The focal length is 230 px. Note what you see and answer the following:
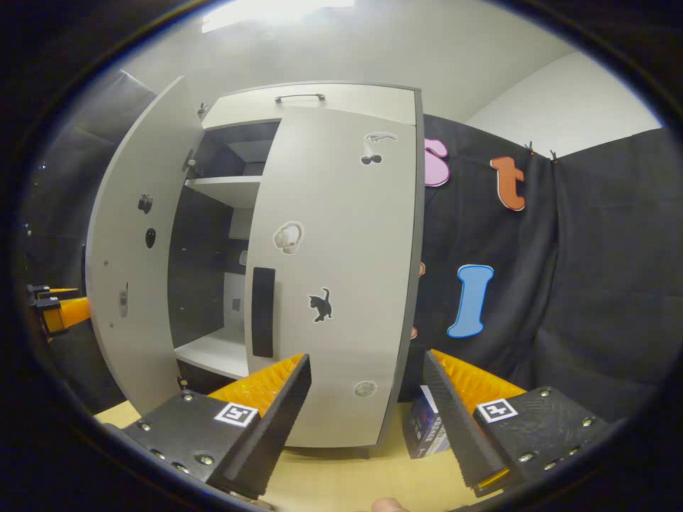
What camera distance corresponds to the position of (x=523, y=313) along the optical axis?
2.134 ft

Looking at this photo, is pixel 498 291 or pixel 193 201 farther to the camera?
pixel 498 291

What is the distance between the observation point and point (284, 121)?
1.208ft

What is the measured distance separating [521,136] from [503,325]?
49.21 inches

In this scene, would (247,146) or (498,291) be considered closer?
(247,146)

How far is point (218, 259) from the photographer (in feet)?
2.049

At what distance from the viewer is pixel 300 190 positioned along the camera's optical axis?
36.2cm

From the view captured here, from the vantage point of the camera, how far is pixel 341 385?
0.355 metres

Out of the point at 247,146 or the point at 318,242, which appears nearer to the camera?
the point at 318,242

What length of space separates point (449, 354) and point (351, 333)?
1.953 ft

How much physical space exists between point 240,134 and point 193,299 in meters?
0.481

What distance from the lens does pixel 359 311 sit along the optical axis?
36.2cm

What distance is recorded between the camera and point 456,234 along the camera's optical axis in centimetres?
69.9

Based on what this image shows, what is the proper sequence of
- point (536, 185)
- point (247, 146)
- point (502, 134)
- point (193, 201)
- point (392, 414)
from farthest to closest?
point (502, 134)
point (536, 185)
point (247, 146)
point (193, 201)
point (392, 414)

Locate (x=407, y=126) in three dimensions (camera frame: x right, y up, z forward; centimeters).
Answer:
(12.5, 29.7, 37.7)

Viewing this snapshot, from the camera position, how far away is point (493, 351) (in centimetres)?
68.3

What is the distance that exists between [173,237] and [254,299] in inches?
10.84

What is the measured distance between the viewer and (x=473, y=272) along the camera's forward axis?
693 millimetres

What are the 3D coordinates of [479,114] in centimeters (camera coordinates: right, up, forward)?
(108.7, 135.5, 127.4)

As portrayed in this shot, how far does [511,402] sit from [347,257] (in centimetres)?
32.1

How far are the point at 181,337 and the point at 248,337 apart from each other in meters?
0.268

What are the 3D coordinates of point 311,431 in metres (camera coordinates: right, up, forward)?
(-0.079, -0.426, 0.351)

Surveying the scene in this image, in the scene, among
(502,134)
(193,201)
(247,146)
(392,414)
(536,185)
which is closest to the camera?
(392,414)
